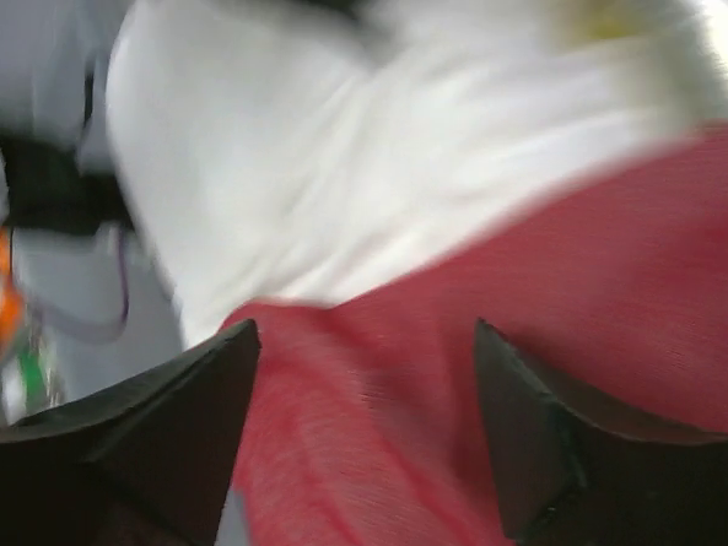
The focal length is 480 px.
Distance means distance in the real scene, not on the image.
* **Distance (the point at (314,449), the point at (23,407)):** 88.4 cm
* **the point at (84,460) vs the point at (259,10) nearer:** The point at (84,460)
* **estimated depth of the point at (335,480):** 24.3 cm
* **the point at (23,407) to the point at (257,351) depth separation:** 73.9 cm
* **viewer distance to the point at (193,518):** 10.1 cm
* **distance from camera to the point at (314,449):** 25.2 cm
